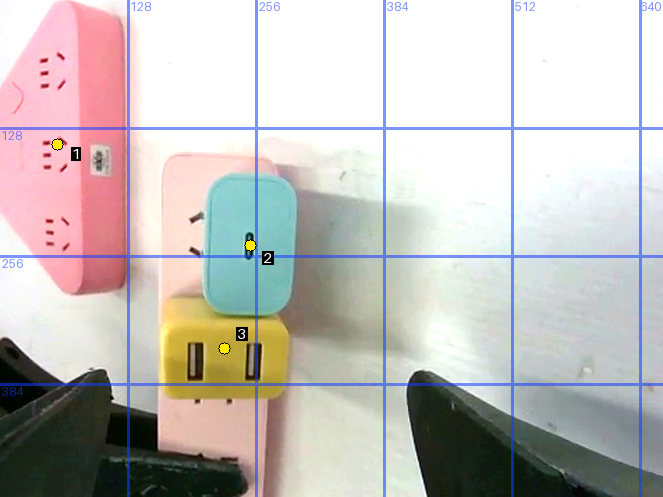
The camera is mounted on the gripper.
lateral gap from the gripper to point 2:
left by 0.3 cm
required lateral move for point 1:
left
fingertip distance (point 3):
2.5 cm
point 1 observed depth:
28.8 cm
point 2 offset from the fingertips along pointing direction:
3.9 cm
